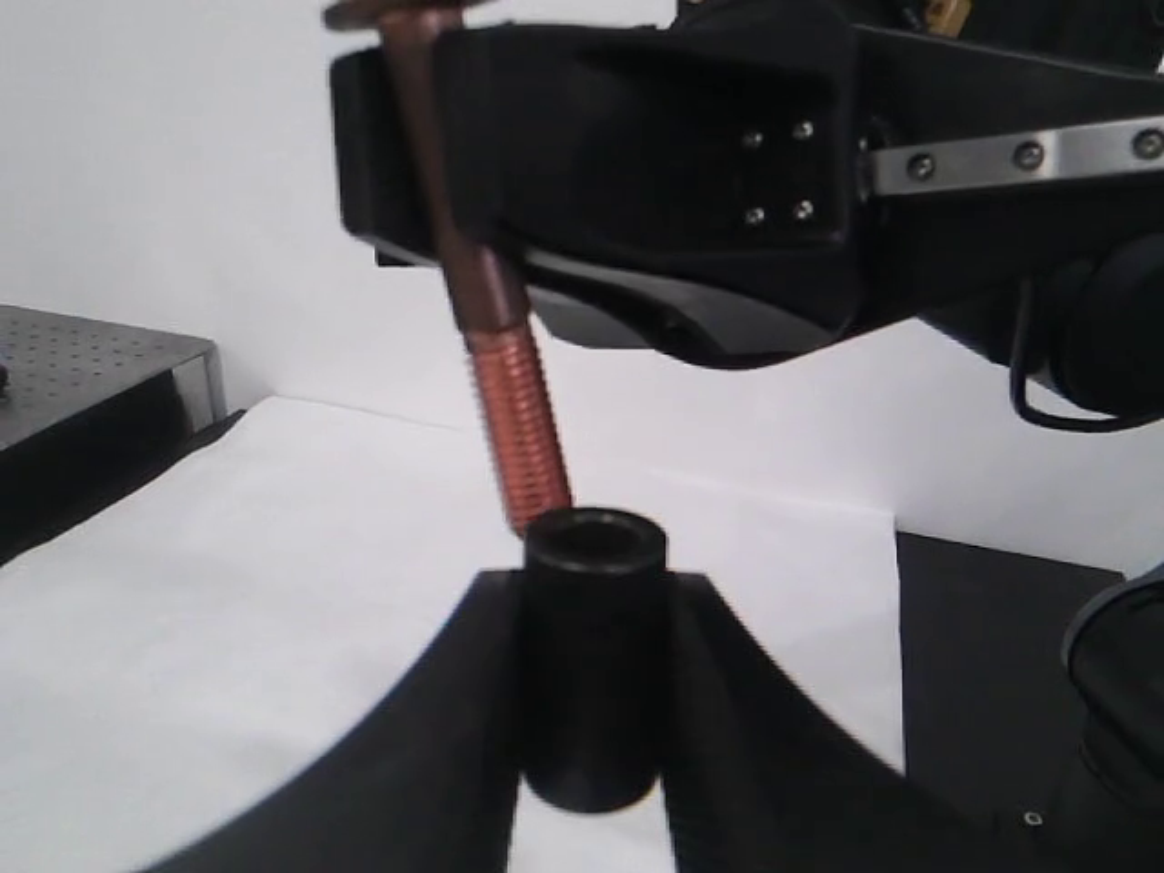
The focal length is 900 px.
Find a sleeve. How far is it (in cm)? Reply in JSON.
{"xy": [593, 664], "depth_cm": 10.1}
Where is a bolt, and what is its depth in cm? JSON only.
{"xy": [495, 355], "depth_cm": 11.8}
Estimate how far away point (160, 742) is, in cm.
47.6
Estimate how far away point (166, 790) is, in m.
0.45
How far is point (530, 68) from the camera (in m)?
0.12
